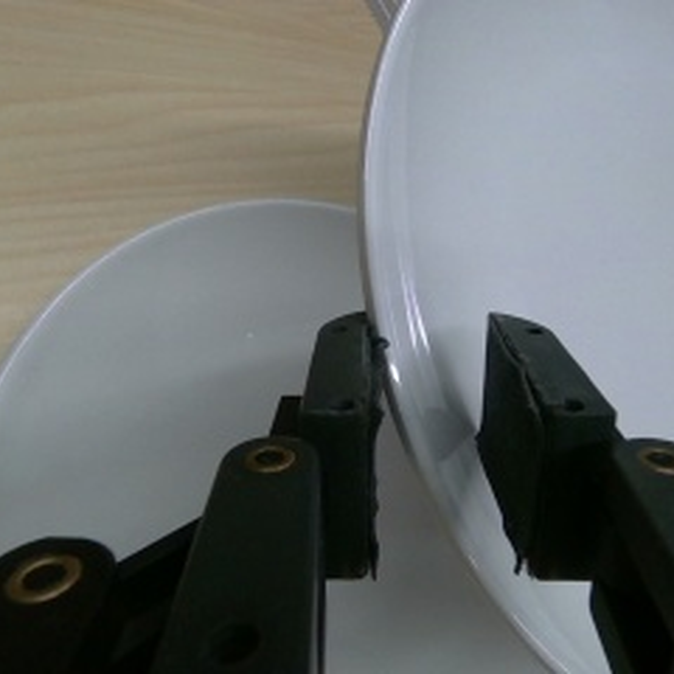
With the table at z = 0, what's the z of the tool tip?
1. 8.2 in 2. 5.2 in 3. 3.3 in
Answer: 3. 3.3 in
